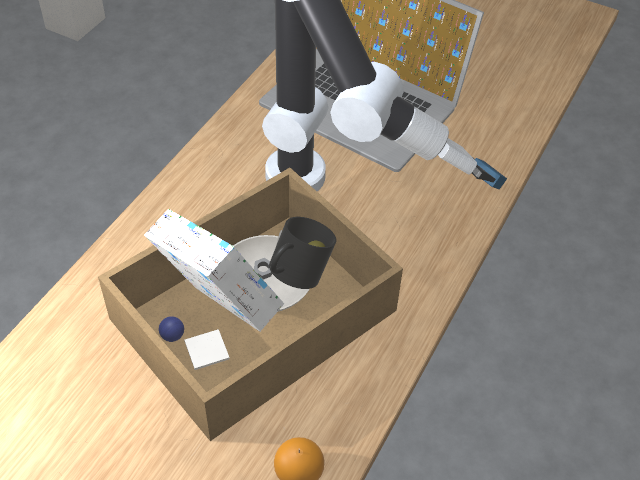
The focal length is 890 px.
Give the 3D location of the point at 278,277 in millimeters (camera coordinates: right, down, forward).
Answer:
(-70, 63, 1493)

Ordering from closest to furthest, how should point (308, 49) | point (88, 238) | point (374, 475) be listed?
point (308, 49) → point (374, 475) → point (88, 238)

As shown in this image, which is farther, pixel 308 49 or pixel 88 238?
pixel 88 238

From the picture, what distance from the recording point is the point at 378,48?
1937 millimetres

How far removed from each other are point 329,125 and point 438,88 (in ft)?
0.830

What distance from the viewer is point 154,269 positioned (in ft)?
4.971

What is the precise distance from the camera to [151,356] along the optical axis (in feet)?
4.678

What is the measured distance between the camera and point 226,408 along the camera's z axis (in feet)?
4.465

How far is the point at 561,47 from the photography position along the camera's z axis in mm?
2058

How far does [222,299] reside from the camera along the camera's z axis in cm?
141.0

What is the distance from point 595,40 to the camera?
2078mm

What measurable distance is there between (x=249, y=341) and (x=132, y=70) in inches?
71.40

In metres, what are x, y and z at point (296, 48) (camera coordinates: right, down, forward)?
(-0.039, -0.319, 1.483)

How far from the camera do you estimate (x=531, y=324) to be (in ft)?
7.952

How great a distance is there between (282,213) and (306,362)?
338 millimetres

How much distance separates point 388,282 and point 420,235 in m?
0.236

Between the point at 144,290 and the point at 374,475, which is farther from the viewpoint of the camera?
the point at 374,475

